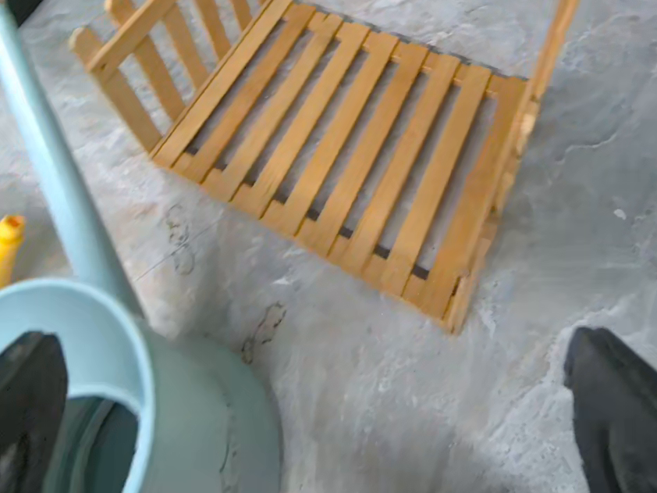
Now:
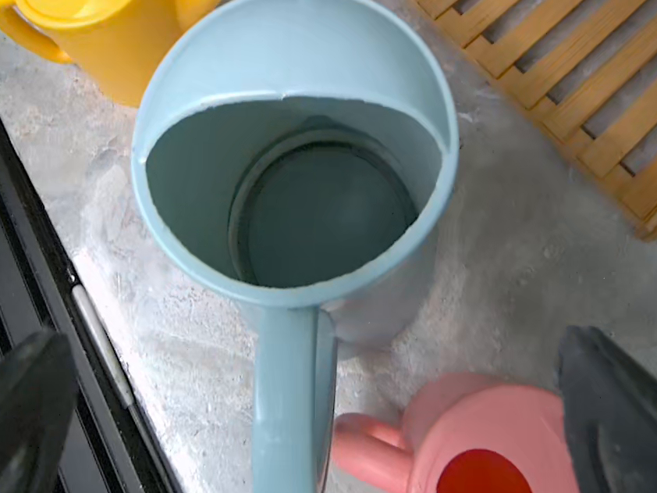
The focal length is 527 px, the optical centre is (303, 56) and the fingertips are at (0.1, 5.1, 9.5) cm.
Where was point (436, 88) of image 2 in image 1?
[137, 363]
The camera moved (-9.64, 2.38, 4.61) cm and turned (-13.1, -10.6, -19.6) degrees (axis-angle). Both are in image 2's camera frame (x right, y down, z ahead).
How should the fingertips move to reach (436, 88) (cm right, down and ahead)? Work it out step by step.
Match in image 1: (137, 363)
Lens distortion: small
With the camera's turn undone = (137, 363) rotated by (13.1, 10.6, 19.6) degrees = (186, 163)
Parallax in x = 186 − 436 = -250 px
Pixels from centre = 186 − 303 = -117 px
Depth = (focal length × move right − pixels from centre × move ahead) ÷ parallax = (527 × (-9.64) − (-117) × 4.61) ÷ (-250) = (-5080.28 − (-539.37)) ÷ (-250) = -4540.91 ÷ (-250) = 18.2 cm
Right of the camera = (x − centre x) × depth ÷ focal length = (436 − 303) × 18.2 ÷ 527 = 4.6 cm
Down from the camera = (y − centre y) × depth ÷ focal length = (88 − 56) × 18.2 ÷ 527 = 1.1 cm
From the fingertips = (right, down, depth) − fingertips = (4.6, 1.1, 18.2) − (0.1, 5.1, 9.5) = (4.5, -4.0, 8.7) cm
Between the fingers? no
